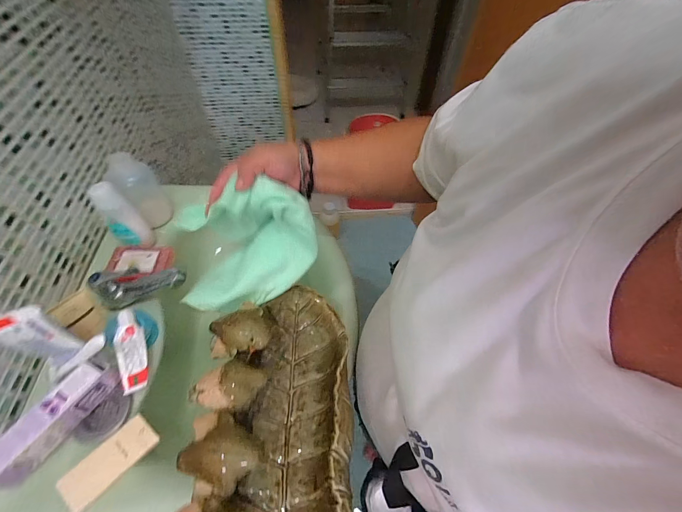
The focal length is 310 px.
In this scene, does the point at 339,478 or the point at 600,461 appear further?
the point at 339,478

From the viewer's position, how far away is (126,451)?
32.6 cm

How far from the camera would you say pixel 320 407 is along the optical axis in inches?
13.90

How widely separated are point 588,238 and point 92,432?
48.0 cm

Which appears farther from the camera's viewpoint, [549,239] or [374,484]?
[374,484]

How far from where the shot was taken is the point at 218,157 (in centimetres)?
113.3

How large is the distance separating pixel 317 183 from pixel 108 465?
14.71 inches

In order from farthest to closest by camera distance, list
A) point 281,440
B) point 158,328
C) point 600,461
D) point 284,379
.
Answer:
point 158,328 → point 284,379 → point 281,440 → point 600,461

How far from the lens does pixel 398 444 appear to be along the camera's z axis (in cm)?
29.7

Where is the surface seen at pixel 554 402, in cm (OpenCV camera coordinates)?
(10.9, 7.5, 15.7)

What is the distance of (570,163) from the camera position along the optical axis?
0.166 m

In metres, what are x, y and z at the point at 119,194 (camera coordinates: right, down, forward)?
(-0.307, -0.085, 0.427)

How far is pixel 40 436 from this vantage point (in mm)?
300

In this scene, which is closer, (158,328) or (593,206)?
(593,206)

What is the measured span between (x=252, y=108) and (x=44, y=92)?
70.7 cm

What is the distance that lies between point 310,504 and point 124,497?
7.47 inches

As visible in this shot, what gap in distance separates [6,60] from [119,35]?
0.293 meters

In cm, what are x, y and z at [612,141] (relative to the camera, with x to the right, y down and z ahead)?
(13.5, -5.7, 15.4)

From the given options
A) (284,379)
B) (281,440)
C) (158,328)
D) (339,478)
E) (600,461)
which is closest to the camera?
(600,461)

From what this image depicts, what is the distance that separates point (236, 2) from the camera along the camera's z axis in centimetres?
81.6

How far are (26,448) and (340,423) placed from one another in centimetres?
30.0

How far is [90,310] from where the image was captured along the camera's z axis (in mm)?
358

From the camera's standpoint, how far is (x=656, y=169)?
0.140 metres
